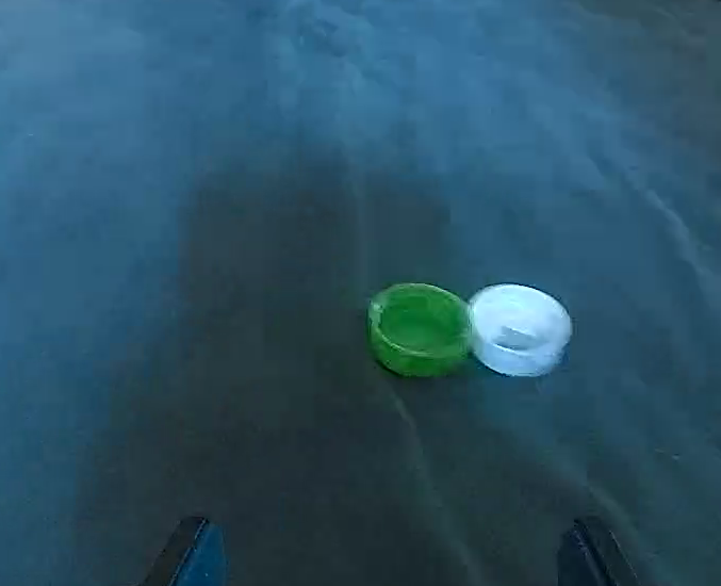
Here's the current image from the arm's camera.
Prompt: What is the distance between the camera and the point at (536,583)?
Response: It's roughly 141 mm from the lens.

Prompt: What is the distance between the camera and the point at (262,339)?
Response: It's roughly 200 mm from the lens.

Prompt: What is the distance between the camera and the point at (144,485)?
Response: It's roughly 165 mm from the lens.

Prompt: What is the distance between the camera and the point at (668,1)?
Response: It's roughly 442 mm from the lens.

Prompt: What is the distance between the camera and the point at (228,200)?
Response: It's roughly 251 mm from the lens.

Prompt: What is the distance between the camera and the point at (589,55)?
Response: It's roughly 354 mm from the lens.

